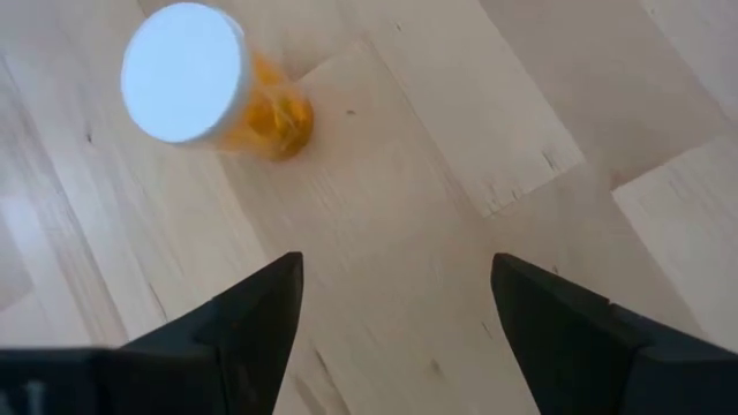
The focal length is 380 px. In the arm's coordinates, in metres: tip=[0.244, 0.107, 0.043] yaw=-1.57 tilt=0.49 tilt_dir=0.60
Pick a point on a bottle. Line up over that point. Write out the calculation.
Bottle: pixel (211, 97)
Going straight down, the gripper lands at: (429, 255)
Offset right in the image ≈ -0.060 m
Offset up in the image ≈ 0.053 m
Image right, in the arm's axes = (cos(yaw), sin(yaw)) = (cos(-1.57), sin(-1.57)) = (0.001, -1.000)
Image up, in the arm's axes = (-sin(yaw), cos(yaw)) = (1.000, 0.001)
Move = offset right * image right + offset up * image up = -0.060 * (0.001, -1.000) + 0.053 * (1.000, 0.001) = (0.053, 0.060) m
Target = tip + move = (0.244, 0.107) + (0.053, 0.060) = (0.297, 0.167) m
Length of the move = sqrt(0.053^2 + 0.060^2) = 0.080 m
Lined up already (within 0.02 m)? 0.080 >= 0.02, so no
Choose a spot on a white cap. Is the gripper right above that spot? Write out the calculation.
White cap: pixel (186, 74)
Going straight down, the gripper lands at: (429, 255)
Offset right in the image ≈ -0.070 m
Offset up in the image ≈ 0.062 m
Image right, in the arm's axes = (cos(yaw), sin(yaw)) = (cos(-1.57), sin(-1.57)) = (0.001, -1.000)
Image up, in the arm's axes = (-sin(yaw), cos(yaw)) = (1.000, 0.001)
Move = offset right * image right + offset up * image up = -0.070 * (0.001, -1.000) + 0.062 * (1.000, 0.001) = (0.062, 0.070) m
Target = tip + move = (0.244, 0.107) + (0.062, 0.070) = (0.306, 0.177) m
Length of the move = sqrt(0.062^2 + 0.070^2) = 0.094 m
Lined up (within 0.02 m)? 0.094 >= 0.02, so no
